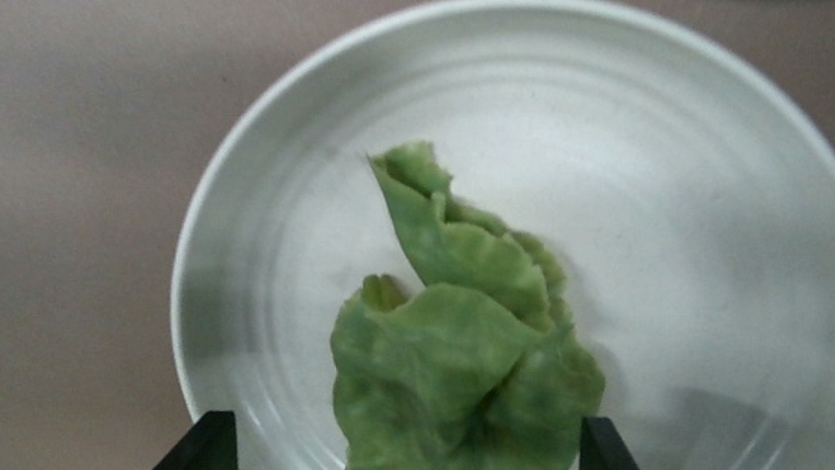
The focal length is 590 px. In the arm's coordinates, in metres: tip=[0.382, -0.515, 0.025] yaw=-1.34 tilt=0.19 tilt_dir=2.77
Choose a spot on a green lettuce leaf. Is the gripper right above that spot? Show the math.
Green lettuce leaf: at (464, 383)
Going straight down, the gripper lands at: (415, 422)
Error right in the image ≈ 0.015 m
Error up in the image ≈ 0.021 m
Image right, in the arm's axes = (cos(yaw), sin(yaw)) = (cos(-1.34), sin(-1.34)) = (0.229, -0.973)
Image up, in the arm's axes = (-sin(yaw), cos(yaw)) = (0.973, 0.229)
Move = error right × image right + error up × image up = 0.015 × (0.229, -0.973) + 0.021 × (0.973, 0.229) = (0.024, -0.010) m
Target = tip + move = (0.382, -0.515) + (0.024, -0.010) = (0.406, -0.525) m
Length of the move = √(0.024² + (-0.010)²) = 0.026 m
Lined up (within 0.02 m)? 0.026 ≥ 0.02, so no
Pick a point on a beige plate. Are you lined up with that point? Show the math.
Beige plate: at (685, 202)
Going straight down, the gripper lands at: (415, 422)
Error right in the image ≈ 0.077 m
Error up in the image ≈ 0.064 m
Image right, in the arm's axes = (cos(yaw), sin(yaw)) = (cos(-1.34), sin(-1.34)) = (0.229, -0.973)
Image up, in the arm's axes = (-sin(yaw), cos(yaw)) = (0.973, 0.229)
Move = error right × image right + error up × image up = 0.077 × (0.229, -0.973) + 0.064 × (0.973, 0.229) = (0.080, -0.060) m
Target = tip + move = (0.382, -0.515) + (0.080, -0.060) = (0.462, -0.575) m
Length of the move = √(0.080² + (-0.060)²) = 0.100 m
Lined up (within 0.02 m)? 0.100 ≥ 0.02, so no
